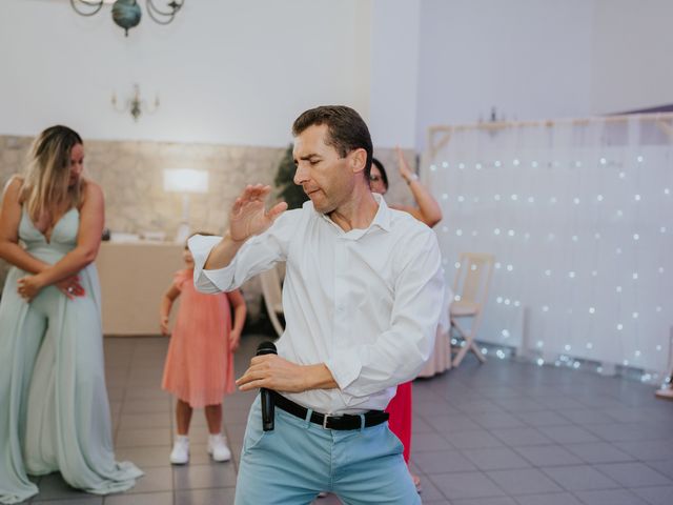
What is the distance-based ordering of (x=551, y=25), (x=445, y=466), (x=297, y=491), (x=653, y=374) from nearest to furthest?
(x=297, y=491) → (x=445, y=466) → (x=653, y=374) → (x=551, y=25)

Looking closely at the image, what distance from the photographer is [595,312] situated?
6836 mm

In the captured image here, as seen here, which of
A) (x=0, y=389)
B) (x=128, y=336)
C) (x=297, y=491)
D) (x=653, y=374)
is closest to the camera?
(x=297, y=491)

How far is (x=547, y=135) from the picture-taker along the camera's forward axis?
23.3 ft

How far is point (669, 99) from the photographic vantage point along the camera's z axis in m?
8.07

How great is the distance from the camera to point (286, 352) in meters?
2.07

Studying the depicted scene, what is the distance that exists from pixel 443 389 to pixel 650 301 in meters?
2.01

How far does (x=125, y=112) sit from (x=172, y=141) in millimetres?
581

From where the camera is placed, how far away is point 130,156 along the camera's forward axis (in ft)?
26.9

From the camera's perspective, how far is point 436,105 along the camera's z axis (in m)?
9.11

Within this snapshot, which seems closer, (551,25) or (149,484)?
(149,484)

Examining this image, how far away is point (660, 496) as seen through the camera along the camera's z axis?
13.2 ft

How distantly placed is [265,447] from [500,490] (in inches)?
94.3

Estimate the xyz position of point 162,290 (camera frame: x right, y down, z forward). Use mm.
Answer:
(-1789, 394, 7793)

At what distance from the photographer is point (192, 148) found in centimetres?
837

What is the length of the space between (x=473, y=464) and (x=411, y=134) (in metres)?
4.83

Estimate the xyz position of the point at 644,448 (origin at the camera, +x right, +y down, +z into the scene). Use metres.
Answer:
(1.95, 1.24, 4.81)

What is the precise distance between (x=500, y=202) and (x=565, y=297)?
1.09 metres

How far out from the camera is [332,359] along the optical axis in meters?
1.85

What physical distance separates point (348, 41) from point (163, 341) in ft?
13.0

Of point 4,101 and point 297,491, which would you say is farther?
point 4,101

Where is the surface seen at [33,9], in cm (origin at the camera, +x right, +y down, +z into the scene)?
(-314, -251, 785)

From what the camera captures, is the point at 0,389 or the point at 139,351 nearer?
the point at 0,389
